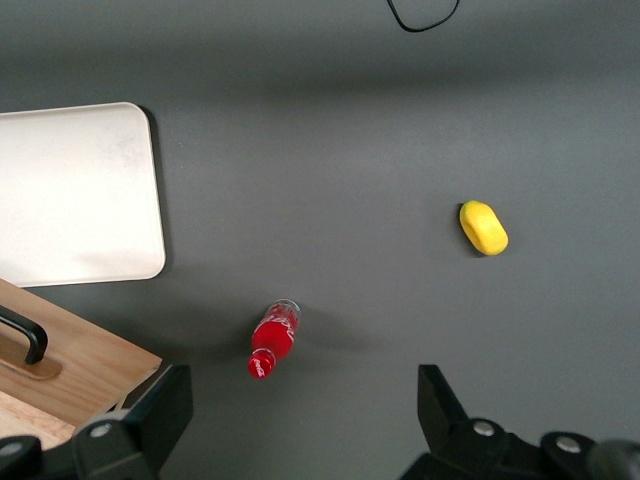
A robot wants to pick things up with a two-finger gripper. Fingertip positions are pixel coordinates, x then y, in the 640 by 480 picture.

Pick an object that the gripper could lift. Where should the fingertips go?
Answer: [[477, 197], [485, 257]]

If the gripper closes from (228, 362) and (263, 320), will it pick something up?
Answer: No

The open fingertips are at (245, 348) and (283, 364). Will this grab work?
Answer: Yes

